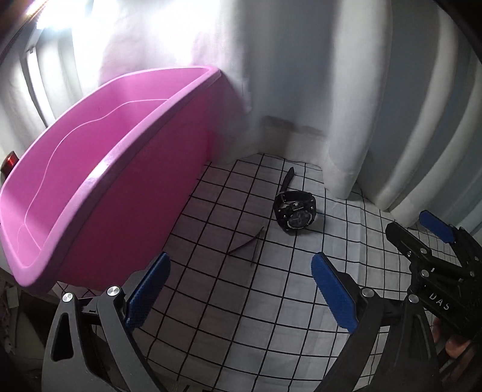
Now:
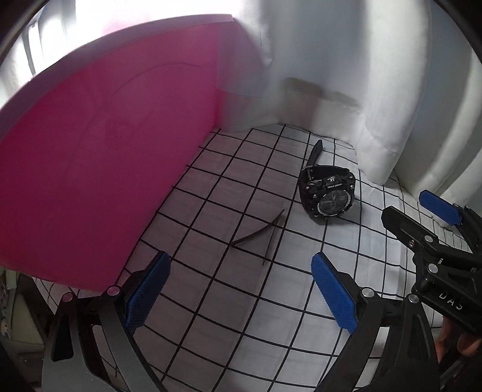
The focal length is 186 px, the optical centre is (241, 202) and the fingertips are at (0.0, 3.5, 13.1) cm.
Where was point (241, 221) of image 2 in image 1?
[233, 236]
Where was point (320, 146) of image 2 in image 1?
[292, 172]
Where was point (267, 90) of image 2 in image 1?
[249, 129]
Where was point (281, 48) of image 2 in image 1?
[259, 95]
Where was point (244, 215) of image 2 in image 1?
[235, 232]
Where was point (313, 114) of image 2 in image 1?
[287, 144]
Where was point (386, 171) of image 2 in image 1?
[346, 189]
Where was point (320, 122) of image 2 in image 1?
[292, 150]
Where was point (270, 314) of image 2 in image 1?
[258, 300]
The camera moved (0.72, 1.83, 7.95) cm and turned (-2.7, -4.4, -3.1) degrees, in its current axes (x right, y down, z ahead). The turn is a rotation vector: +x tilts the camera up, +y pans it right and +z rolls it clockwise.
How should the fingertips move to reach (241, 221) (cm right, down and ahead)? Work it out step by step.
In image 1: (233, 236)
Lens distortion: small
With the camera's turn undone = (233, 236) rotated by (2.7, 4.4, 3.1) degrees = (246, 227)
Shift in y = 227 - 221 = 6 px, too small to triangulate
Depth ≈ 20.2 cm
Right of the camera = (x - centre x) × depth / focal length = (241 - 241) × 20.2 / 186 = 0.0 cm
Down from the camera = (y - centre y) × depth / focal length = (221 - 202) × 20.2 / 186 = 2.1 cm
From the fingertips = (right, down, depth) - fingertips = (0.0, 2.1, 20.2) - (0.0, 3.5, 13.1) = (0.0, -1.4, 7.1) cm
Between the fingers? no
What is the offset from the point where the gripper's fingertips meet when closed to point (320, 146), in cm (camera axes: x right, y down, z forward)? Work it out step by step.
In image 1: (292, 172)
Lens distortion: too large to triangulate
Depth ≈ 26.2 cm
Right of the camera ≈ 12.5 cm
Down from the camera ≈ -8.7 cm
From the fingertips = (right, down, depth) - fingertips = (12.5, -8.7, 26.2) - (0.0, 3.5, 13.1) = (12.5, -12.2, 13.1) cm
Between the fingers? no
